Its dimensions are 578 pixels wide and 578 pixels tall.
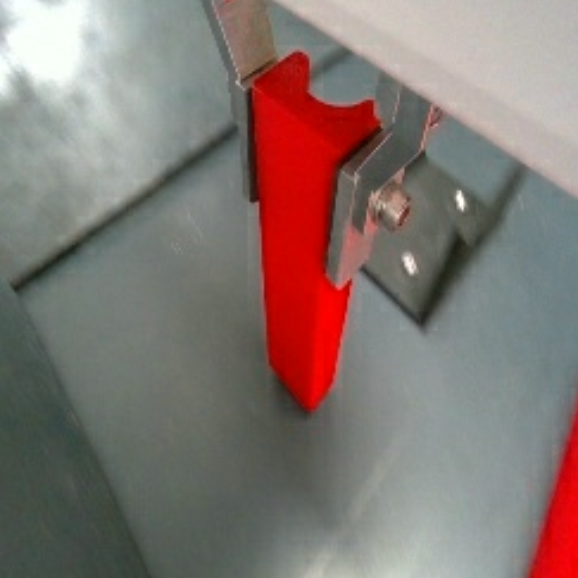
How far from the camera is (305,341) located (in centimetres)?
18.8

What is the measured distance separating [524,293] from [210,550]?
263 millimetres

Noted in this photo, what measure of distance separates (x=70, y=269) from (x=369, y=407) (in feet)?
0.784

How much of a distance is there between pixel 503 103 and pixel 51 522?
217mm

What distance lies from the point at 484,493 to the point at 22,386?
27.9cm

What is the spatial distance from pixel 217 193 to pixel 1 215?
0.532 feet

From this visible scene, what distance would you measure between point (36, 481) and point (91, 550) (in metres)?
0.039

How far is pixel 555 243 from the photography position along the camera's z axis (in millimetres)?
314

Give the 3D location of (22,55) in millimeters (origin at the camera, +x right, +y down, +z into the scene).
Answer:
(-199, -131, 271)

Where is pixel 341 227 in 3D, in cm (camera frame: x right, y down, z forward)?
(1.8, -1.6, 12.8)

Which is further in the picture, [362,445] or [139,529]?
[362,445]

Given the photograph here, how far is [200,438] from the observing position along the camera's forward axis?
0.754 ft

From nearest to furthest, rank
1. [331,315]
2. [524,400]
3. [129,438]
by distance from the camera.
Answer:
[331,315]
[129,438]
[524,400]

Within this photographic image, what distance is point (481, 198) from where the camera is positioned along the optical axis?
33.6 cm

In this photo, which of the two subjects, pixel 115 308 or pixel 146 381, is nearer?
pixel 146 381

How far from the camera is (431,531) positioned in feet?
0.691

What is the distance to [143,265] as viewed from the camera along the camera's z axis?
29.1 centimetres

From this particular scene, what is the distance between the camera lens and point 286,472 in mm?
223

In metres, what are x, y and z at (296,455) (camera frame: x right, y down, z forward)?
(0.004, 0.077, 0.228)

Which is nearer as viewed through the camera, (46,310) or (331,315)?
(331,315)

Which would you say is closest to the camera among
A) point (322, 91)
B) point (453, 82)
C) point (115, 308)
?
point (453, 82)

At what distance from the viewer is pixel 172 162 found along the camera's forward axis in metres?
0.327

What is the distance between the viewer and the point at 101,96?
297 millimetres
